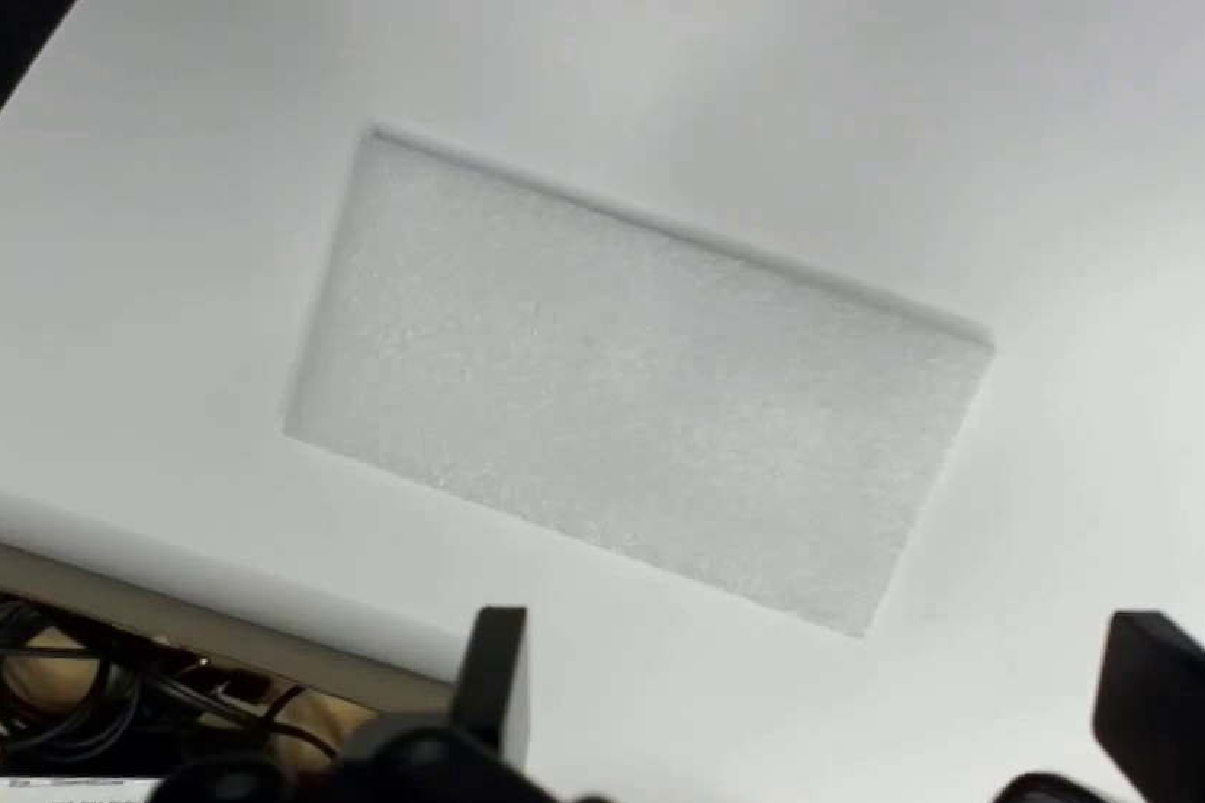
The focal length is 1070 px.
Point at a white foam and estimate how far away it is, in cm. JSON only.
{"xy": [635, 388], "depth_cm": 38.9}
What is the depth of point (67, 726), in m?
0.423
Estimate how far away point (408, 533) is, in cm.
41.5
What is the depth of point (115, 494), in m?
0.429
